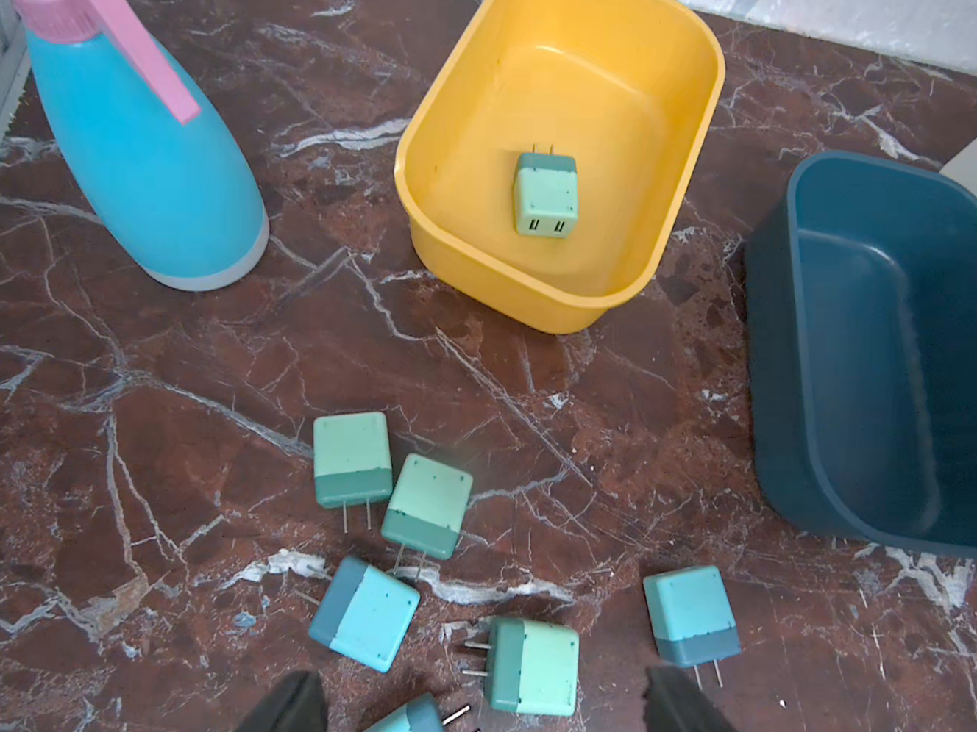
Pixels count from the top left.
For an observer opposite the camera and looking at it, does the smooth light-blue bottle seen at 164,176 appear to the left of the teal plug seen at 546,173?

No.

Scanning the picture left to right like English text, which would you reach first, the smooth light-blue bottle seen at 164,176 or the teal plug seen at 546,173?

The smooth light-blue bottle.

